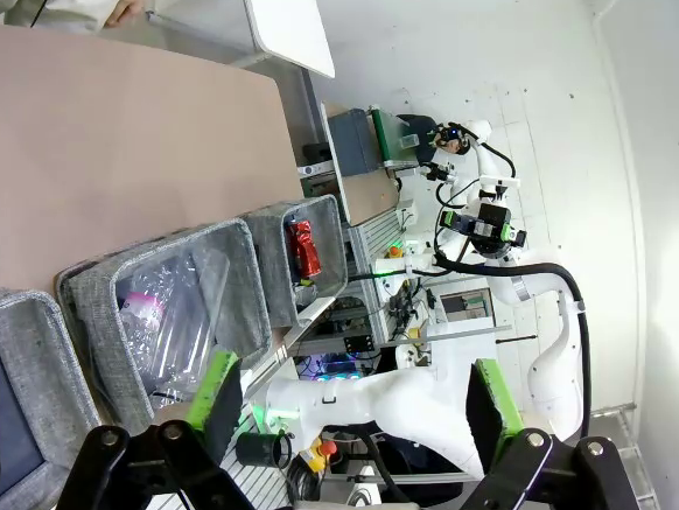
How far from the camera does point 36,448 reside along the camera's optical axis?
33.0cm

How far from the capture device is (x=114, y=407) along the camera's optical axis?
1.351 feet

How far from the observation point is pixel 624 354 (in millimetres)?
3039

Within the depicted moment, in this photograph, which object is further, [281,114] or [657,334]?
[657,334]

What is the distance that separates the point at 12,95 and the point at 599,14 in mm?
3551

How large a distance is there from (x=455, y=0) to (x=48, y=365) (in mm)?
3337

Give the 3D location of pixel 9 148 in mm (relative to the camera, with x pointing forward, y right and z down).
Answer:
(360, -367, -121)

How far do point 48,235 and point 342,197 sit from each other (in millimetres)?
1503

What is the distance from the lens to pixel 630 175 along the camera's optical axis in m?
2.725

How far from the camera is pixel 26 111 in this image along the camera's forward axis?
381 millimetres

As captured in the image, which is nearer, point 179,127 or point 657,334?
point 179,127

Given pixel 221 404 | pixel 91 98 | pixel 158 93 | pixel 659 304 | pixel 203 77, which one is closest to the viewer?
pixel 221 404

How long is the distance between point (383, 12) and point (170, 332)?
121.65 inches

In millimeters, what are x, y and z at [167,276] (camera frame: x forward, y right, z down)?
(581, -250, 30)

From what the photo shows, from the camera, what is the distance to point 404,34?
323.2 centimetres

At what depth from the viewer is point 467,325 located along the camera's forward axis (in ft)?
6.586

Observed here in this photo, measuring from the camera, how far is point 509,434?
9.7 cm

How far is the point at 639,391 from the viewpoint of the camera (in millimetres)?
2921

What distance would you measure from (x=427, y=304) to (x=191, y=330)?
225.6cm

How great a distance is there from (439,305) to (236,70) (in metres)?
2.181

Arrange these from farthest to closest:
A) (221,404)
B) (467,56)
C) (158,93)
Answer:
(467,56), (158,93), (221,404)

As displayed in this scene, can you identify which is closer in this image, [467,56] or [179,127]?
[179,127]

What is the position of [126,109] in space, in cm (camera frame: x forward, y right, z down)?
(54.4, -31.2, -21.6)
